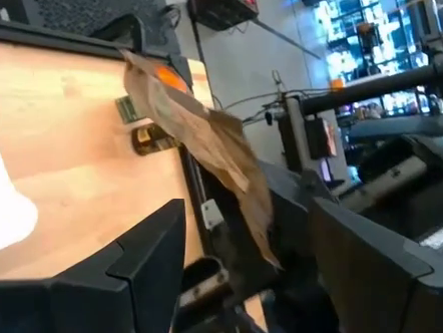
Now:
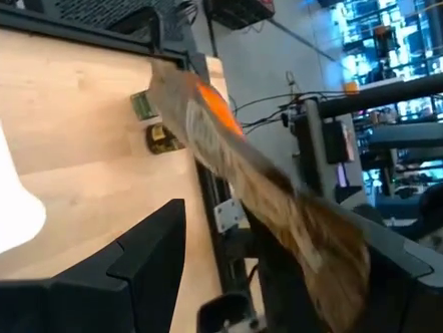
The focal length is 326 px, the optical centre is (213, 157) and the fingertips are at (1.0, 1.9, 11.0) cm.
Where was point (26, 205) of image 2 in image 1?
[18, 207]
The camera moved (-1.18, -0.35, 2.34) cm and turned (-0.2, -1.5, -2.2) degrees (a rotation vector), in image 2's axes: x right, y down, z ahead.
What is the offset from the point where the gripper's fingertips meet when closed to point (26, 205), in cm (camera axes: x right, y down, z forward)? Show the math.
In image 1: (18, 207)
Lens distortion: small
With the camera's turn undone = (18, 207) rotated by (0.2, 1.5, 2.2) degrees = (28, 198)
Shift in y = 198 - 205 = -7 px, too small to triangulate
Depth ~ 28.4 cm
Right of the camera = (x - centre x) * depth / focal length = (26 - 213) * 28.4 / 326 = -16.3 cm
Down from the camera = (y - centre y) * depth / focal length = (205 - 157) * 28.4 / 326 = 4.2 cm
From the fingertips = (right, down, depth) - fingertips = (-16.3, 4.2, 28.4) - (1.0, 1.9, 11.0) = (-17.3, 2.3, 17.4) cm
Between the fingers? no
